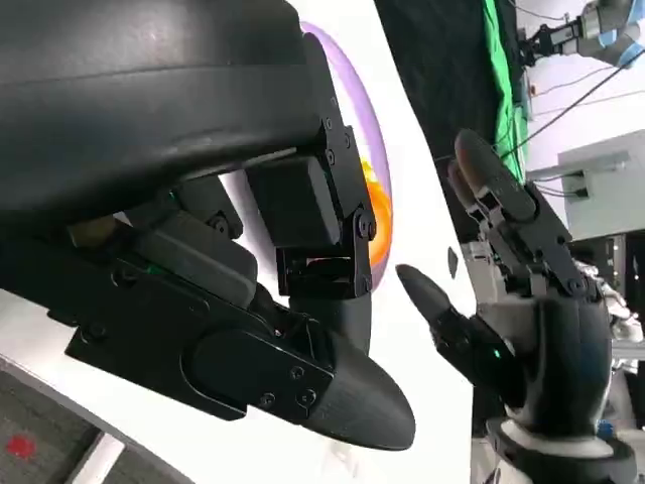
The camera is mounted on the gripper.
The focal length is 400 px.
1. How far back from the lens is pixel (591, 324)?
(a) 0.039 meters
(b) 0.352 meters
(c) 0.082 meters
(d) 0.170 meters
d
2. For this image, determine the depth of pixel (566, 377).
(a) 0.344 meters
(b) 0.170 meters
b
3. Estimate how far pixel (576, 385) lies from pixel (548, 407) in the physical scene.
0.017 meters
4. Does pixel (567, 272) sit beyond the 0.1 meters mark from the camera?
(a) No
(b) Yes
b
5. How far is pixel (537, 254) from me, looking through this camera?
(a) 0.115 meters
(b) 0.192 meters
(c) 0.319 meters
b
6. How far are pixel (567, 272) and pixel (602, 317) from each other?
0.023 meters
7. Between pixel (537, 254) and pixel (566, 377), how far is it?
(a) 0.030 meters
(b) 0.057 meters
b
